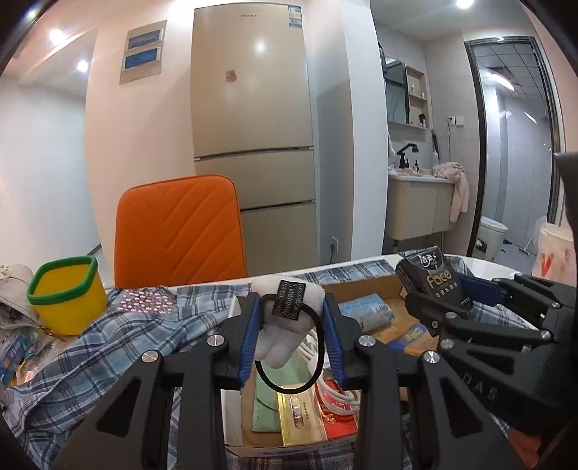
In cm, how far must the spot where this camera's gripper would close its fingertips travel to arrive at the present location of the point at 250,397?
11.8

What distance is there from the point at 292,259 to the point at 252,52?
3.234 feet

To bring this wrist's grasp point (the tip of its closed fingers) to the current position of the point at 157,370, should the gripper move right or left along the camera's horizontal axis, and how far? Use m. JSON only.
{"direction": "left", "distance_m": 0.045}

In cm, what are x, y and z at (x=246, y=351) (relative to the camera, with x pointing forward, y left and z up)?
(7.9, 1.6, -4.3)

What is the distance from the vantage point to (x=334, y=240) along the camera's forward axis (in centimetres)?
143.4

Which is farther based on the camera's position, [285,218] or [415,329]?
[285,218]

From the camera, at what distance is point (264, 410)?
14.9 cm

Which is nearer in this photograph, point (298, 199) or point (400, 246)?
point (298, 199)

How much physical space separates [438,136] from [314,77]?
126.9cm

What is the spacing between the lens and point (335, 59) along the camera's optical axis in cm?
95.2

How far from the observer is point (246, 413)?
148 mm

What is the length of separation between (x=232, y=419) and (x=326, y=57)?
160.4 centimetres

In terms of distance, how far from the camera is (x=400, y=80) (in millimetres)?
1320

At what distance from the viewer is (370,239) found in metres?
1.26

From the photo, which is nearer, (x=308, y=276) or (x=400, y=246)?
(x=308, y=276)

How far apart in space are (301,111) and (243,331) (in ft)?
3.18

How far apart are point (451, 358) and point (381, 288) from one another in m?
0.23

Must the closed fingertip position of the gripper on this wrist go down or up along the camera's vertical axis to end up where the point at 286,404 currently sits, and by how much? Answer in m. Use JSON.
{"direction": "down", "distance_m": 0.088}

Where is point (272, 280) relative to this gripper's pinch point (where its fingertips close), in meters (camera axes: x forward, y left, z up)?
(-0.012, 0.008, 0.013)

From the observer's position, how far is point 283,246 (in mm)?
1030

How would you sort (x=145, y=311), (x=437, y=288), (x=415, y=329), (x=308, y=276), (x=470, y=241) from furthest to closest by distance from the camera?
(x=470, y=241), (x=308, y=276), (x=145, y=311), (x=415, y=329), (x=437, y=288)

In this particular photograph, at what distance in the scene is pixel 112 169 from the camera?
107.8 cm

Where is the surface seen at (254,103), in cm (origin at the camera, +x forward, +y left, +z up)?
(78.2, 13.5, 56.8)

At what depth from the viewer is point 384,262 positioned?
40.5 centimetres

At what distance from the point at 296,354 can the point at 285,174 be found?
32.40 inches

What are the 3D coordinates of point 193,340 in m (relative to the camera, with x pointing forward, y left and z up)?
(0.228, 0.112, -0.118)

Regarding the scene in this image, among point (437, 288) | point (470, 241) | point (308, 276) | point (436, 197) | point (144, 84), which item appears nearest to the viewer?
point (437, 288)
